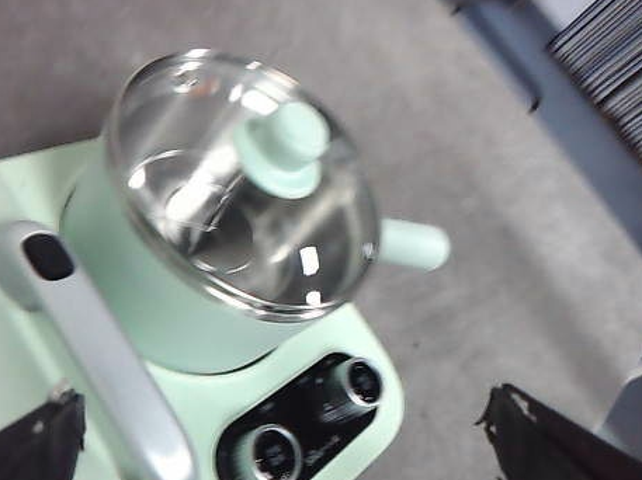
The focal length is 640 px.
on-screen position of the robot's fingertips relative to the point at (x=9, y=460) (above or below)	above
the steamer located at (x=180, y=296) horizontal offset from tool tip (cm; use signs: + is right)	-5.1
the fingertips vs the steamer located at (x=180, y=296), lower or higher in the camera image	lower
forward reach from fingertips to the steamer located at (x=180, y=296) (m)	0.162
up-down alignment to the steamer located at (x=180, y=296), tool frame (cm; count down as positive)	5.0
